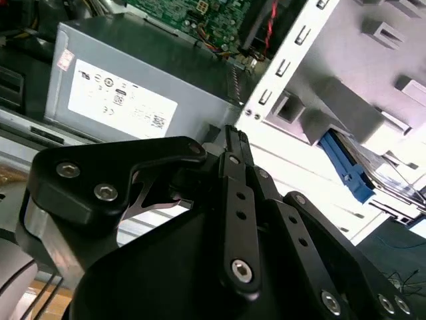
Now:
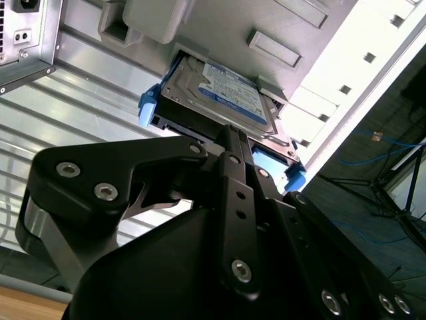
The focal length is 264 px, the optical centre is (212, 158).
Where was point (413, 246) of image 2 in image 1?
out of view
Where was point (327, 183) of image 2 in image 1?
hidden
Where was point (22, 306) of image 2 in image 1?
hidden
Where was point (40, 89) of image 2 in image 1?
hidden
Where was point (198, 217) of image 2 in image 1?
on the gripper
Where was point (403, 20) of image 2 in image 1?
out of view
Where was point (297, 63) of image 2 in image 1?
[407, 131]
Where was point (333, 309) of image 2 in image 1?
on the gripper
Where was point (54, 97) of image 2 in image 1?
hidden
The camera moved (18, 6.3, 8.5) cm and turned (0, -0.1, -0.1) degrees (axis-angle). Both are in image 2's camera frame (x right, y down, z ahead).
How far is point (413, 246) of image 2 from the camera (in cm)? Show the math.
Match in image 1: out of view, so can't triangulate
Estimated depth ≈ 159.9 cm
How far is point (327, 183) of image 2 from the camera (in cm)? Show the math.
Match in image 1: hidden, so can't triangulate
Estimated depth ≈ 134.4 cm
